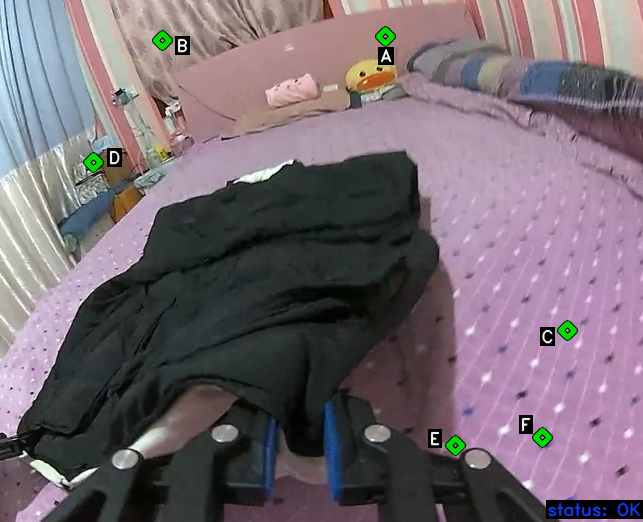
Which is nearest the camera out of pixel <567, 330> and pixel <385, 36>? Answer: Looks like pixel <567, 330>.
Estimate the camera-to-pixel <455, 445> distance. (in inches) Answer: 7.7 inches.
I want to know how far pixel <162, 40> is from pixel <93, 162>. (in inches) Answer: Close to 37.5 inches.
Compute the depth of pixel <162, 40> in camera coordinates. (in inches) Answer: Estimated at 64.7 inches.
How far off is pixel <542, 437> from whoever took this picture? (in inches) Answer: Roughly 6.8 inches.
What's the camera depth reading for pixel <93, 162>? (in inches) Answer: Estimated at 69.4 inches.
